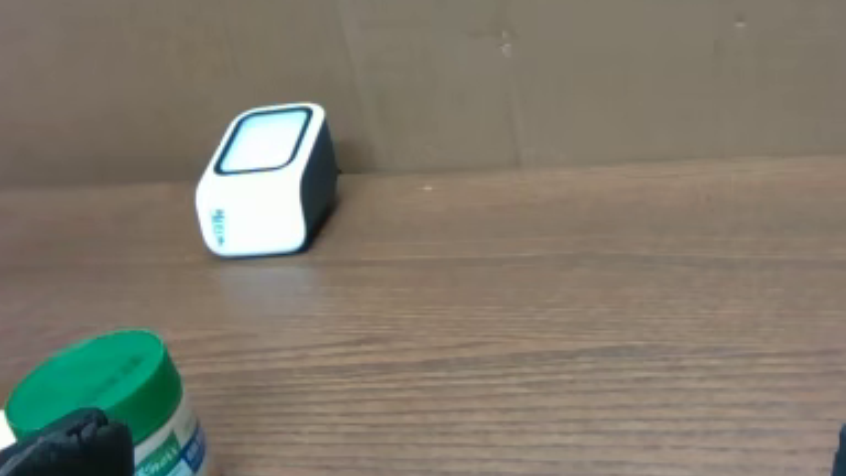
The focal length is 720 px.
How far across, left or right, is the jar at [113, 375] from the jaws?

Estimate: 16.7 cm left.

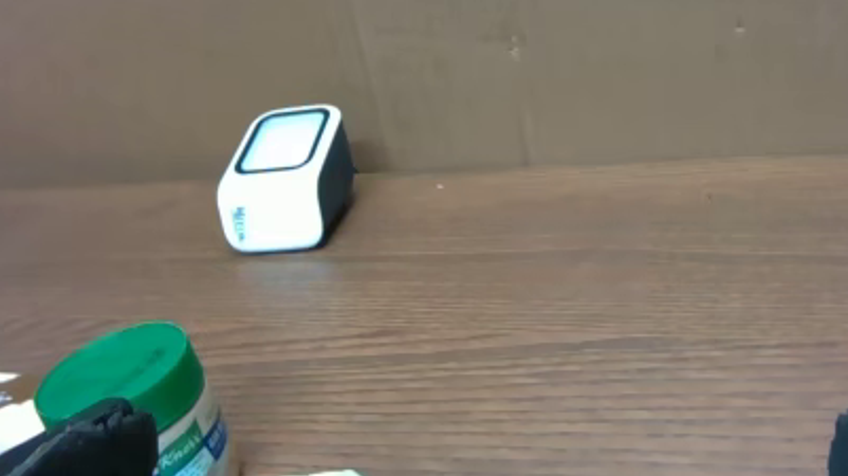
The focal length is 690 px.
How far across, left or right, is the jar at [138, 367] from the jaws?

Estimate: 16.8 cm left.

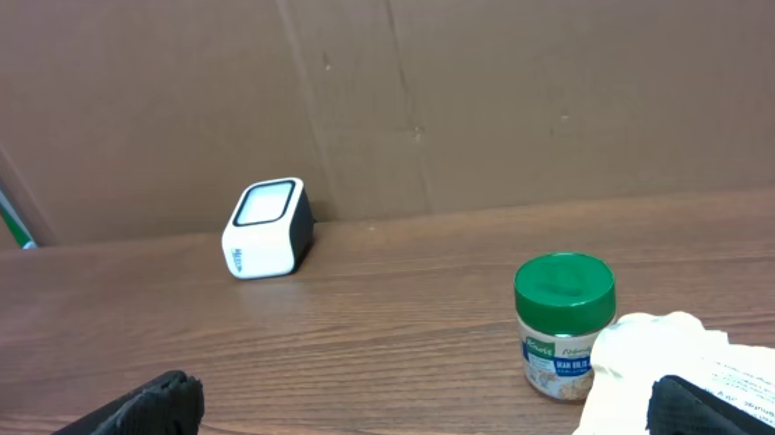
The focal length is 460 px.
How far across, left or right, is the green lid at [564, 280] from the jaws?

Estimate: 8.6 cm right.

